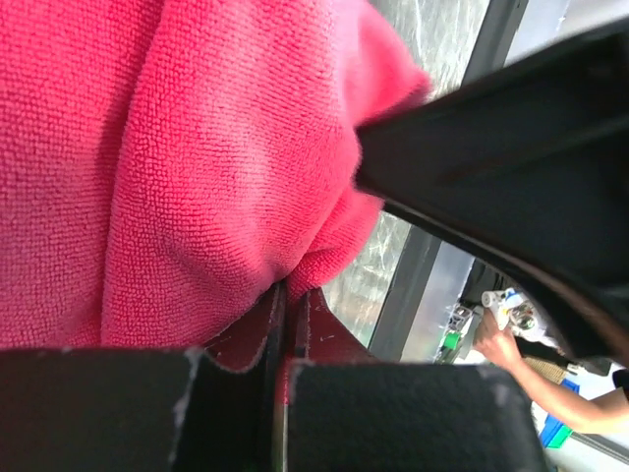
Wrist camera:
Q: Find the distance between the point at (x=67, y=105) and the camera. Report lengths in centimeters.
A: It's roughly 6.9cm from the lens.
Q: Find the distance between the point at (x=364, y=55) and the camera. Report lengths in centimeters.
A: It's roughly 10.4cm from the lens.
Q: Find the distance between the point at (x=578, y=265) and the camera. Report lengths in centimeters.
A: It's roughly 10.0cm from the lens.
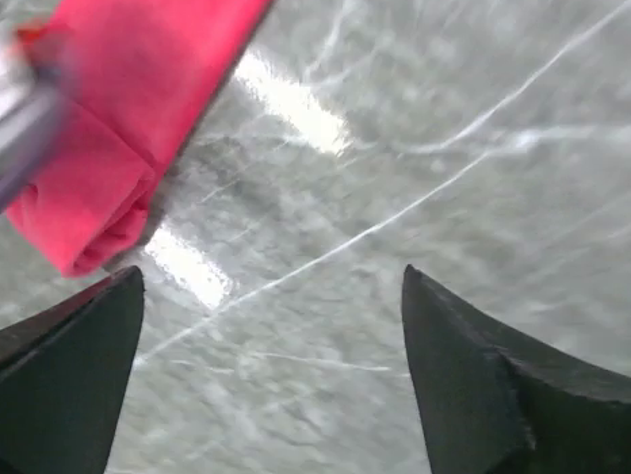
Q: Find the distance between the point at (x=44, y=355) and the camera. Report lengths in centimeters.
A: It's roughly 9.0cm from the lens.
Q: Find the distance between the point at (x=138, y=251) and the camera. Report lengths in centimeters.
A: It's roughly 37.6cm from the lens.
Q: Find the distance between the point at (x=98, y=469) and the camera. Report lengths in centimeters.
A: It's roughly 11.6cm from the lens.
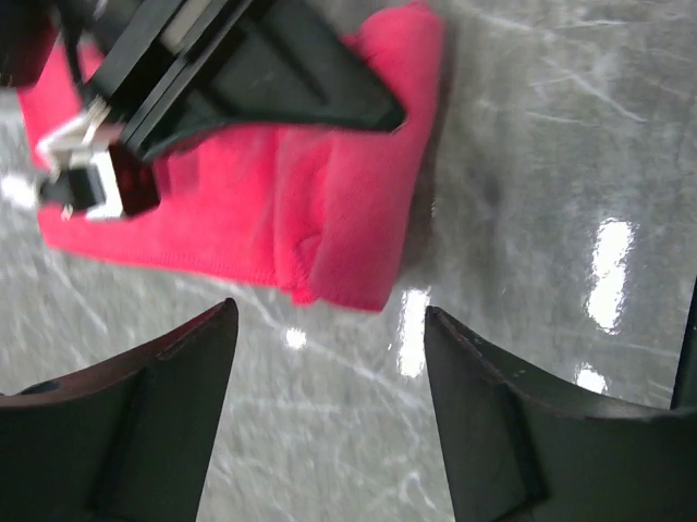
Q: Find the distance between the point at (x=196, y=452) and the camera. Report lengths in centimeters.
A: It's roughly 11.1cm from the lens.
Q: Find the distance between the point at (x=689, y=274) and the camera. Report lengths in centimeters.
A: It's roughly 18.9cm from the lens.
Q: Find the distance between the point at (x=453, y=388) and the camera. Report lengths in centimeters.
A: It's roughly 10.8cm from the lens.
